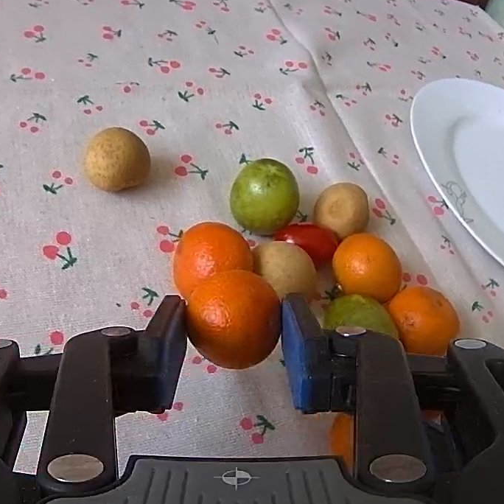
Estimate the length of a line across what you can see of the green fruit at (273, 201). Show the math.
True size ≈ 2.9 cm
Endpoints: (233, 181), (295, 212)
Apparent size = sqrt((295 - 233)^2 + (212 - 181)^2) = 69 px
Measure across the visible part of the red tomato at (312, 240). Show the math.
True size ≈ 2.2 cm
Endpoints: (288, 225), (333, 254)
Apparent size = sqrt((333 - 288)^2 + (254 - 225)^2) = 54 px
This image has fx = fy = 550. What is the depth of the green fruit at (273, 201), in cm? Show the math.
Distance from the camera = focal length * true size / apparent size = 550 * 2.9 / 69 = 23.1 cm
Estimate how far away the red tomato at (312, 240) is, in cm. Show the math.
Distance from the camera = focal length * true size / apparent size = 550 * 2.2 / 54 = 22.4 cm
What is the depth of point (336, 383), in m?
0.097
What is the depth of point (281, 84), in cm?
31.4
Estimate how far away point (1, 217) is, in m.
0.204
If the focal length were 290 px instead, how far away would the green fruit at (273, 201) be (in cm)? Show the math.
Distance from the camera = focal length * true size / apparent size = 290 * 2.9 / 69 = 12.2 cm
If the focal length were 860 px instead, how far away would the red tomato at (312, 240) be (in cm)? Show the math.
Distance from the camera = focal length * true size / apparent size = 860 * 2.2 / 54 = 35.0 cm
